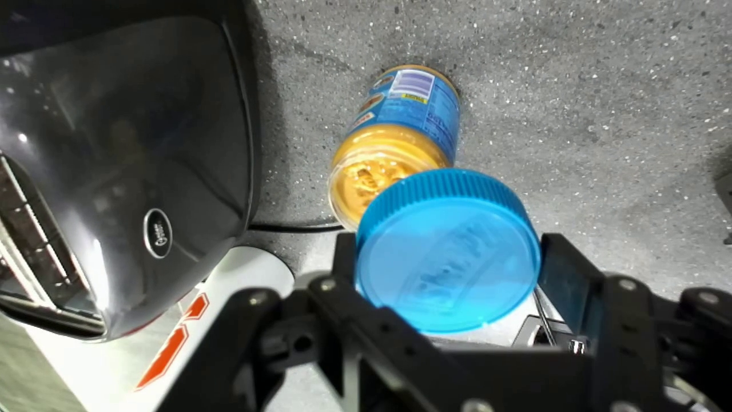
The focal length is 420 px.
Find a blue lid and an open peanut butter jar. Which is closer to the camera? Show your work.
Blue lid: pixel (449, 258), depth ~ 15.7 cm
Open peanut butter jar: pixel (412, 115), depth ~ 24.3 cm
Depths: 15.7 < 24.3
Closer to the camera: blue lid
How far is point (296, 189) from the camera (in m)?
0.405
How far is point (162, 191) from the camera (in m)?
0.256
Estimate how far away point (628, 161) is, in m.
0.321
